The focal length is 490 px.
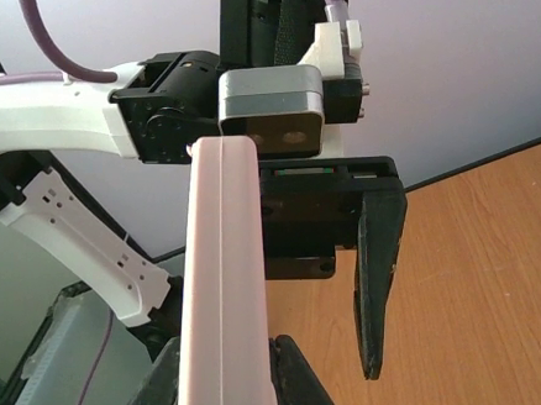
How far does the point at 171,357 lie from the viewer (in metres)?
0.079

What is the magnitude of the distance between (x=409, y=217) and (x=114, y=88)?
0.455 m

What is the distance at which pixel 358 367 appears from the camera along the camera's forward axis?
0.532 m

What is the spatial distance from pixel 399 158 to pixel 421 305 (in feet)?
0.937

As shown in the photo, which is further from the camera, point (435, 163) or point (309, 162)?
point (435, 163)

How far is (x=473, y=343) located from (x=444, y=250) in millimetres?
133

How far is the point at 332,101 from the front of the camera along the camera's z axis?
7.79 inches

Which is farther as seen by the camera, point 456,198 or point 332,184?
point 456,198

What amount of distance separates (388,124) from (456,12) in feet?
0.569

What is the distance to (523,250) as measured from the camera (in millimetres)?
534

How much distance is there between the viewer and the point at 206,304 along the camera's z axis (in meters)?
0.071

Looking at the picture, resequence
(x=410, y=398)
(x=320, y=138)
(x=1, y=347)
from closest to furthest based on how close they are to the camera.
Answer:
1. (x=320, y=138)
2. (x=410, y=398)
3. (x=1, y=347)

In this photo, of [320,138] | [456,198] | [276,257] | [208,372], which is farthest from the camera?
[456,198]

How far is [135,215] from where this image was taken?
2.942 ft

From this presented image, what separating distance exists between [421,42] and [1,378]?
5.278 ft

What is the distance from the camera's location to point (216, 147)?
95 millimetres

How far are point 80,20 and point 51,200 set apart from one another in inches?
12.59

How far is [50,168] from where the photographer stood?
0.488 m

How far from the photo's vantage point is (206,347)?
0.218 ft

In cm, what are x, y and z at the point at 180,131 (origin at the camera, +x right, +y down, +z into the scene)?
(-5.9, -4.7, 31.3)

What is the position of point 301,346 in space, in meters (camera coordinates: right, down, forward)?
(0.037, 0.174, 0.597)

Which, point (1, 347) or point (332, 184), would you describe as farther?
point (1, 347)

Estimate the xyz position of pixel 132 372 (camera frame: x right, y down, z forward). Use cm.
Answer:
(-21.3, 26.3, 73.6)
